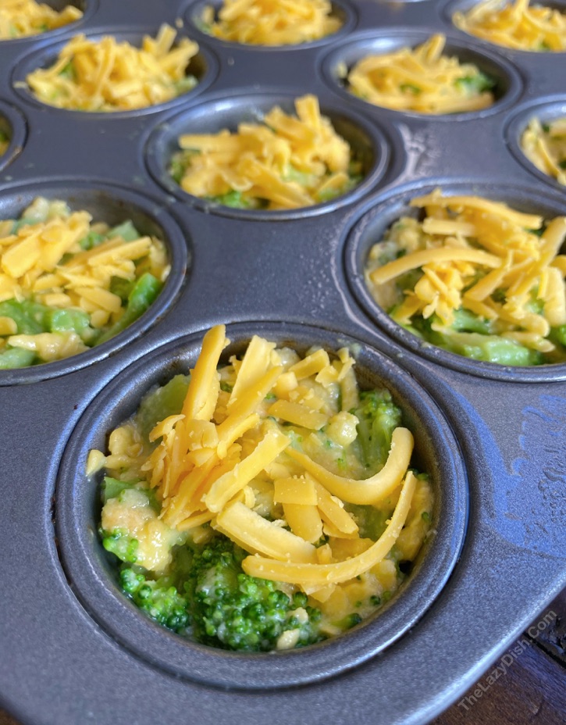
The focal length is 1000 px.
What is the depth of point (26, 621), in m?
0.113
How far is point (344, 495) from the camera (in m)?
0.126
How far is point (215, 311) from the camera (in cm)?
14.8
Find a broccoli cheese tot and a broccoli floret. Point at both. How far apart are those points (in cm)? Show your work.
Broccoli cheese tot: pixel (262, 498), depth ~ 12.7 cm
Broccoli floret: pixel (243, 604), depth ~ 11.8 cm
Difference in the image plane ~ 1.1 cm
Depth difference = 12.7 - 11.8 = 0.9 cm
Straight-line distance = sqrt(difference in the image plane**2 + depth difference**2) = sqrt(1.1**2 + 0.9**2) = 1.4 cm
